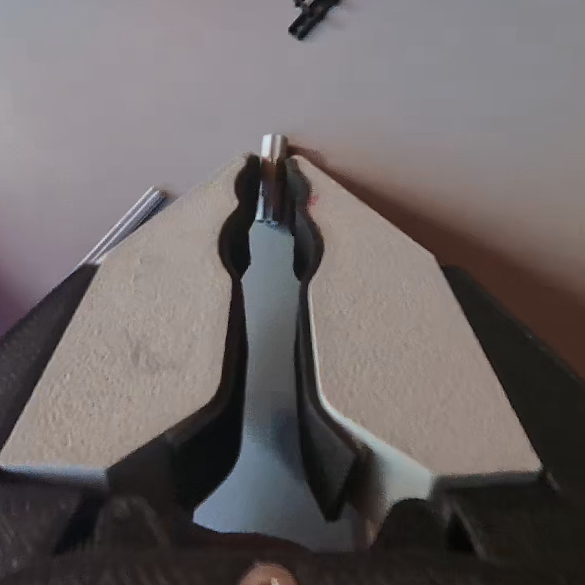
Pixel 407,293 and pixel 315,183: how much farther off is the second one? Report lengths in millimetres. 25
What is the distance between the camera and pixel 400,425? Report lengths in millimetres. 73
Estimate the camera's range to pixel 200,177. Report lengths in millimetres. 156
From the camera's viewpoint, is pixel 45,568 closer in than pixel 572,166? Yes
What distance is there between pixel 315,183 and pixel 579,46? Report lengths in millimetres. 86
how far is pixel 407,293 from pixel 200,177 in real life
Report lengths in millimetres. 86
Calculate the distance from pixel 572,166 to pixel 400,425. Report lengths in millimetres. 100
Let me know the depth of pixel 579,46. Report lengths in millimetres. 141
